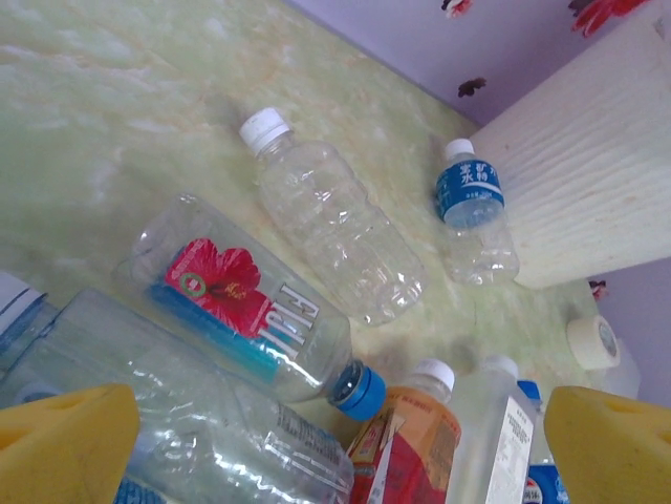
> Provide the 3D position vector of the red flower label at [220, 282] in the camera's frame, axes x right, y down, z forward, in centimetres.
(-5.6, 1.5, 20.1)
